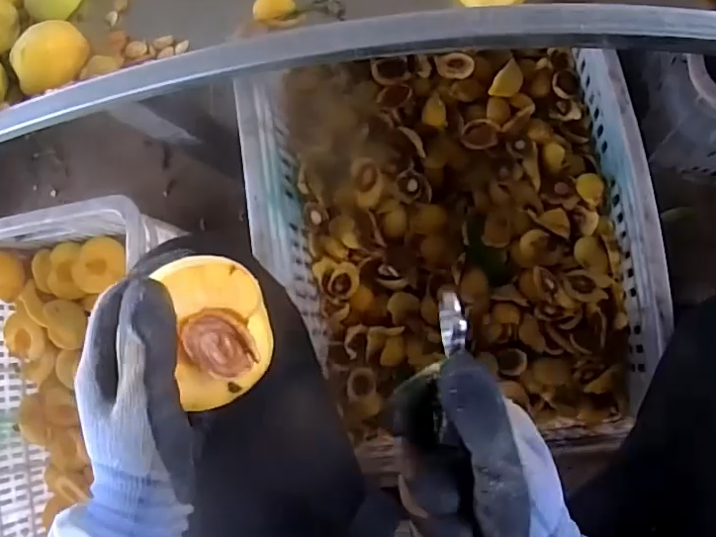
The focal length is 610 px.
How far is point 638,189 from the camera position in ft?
1.560

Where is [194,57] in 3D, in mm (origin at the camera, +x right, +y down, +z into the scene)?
(-101, -141, 371)

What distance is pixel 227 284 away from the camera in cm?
28.3

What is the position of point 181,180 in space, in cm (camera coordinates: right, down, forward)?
(-25.2, -13.2, 85.4)

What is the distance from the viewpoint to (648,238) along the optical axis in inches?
18.39

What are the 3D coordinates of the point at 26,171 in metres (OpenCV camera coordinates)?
(-0.570, -0.192, 0.946)

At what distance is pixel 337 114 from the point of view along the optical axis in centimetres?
63.7

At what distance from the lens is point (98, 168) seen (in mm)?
915

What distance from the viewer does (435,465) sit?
27.3cm

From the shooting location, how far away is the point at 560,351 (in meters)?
0.584

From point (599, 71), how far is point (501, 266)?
8.57 inches

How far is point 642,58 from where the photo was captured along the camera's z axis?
2.164 ft

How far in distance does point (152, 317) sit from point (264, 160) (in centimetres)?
33.3

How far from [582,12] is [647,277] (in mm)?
241

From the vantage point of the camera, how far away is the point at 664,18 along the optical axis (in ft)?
1.027
